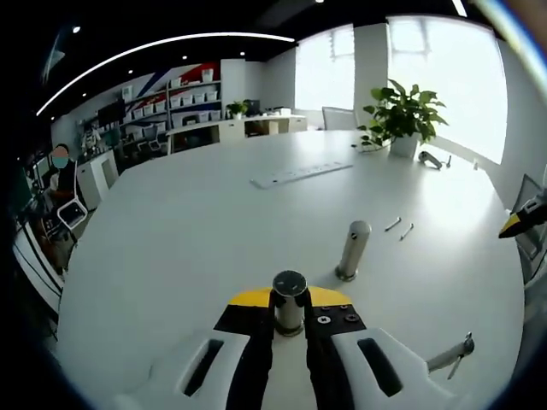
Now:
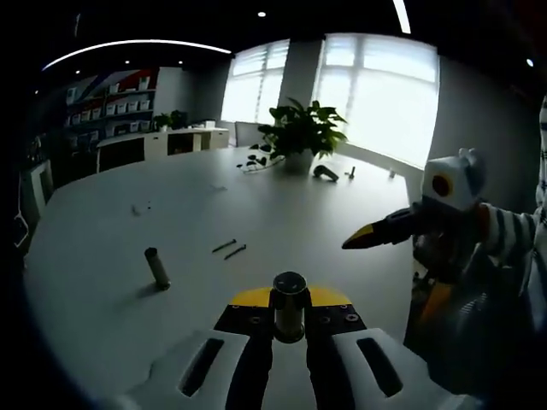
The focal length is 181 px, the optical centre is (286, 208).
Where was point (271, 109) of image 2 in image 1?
[372, 91]
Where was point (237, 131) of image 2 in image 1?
[325, 115]
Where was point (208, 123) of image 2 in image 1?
[283, 110]
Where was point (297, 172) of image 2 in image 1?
[402, 156]
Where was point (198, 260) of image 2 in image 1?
[372, 240]
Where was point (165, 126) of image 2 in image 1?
[239, 114]
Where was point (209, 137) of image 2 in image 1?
[287, 124]
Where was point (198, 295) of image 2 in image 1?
[390, 280]
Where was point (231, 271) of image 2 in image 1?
[409, 250]
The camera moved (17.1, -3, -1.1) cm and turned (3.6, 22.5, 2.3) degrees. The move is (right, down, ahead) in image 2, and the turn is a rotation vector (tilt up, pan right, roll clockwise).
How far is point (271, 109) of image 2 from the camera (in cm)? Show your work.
Same point in image 1: (372, 91)
Lens distortion: too large to triangulate
Depth by eye ~ 77.2 cm
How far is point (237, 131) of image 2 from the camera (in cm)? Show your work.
Same point in image 1: (325, 115)
Lens distortion: too large to triangulate
Depth by eye ~ 148.9 cm
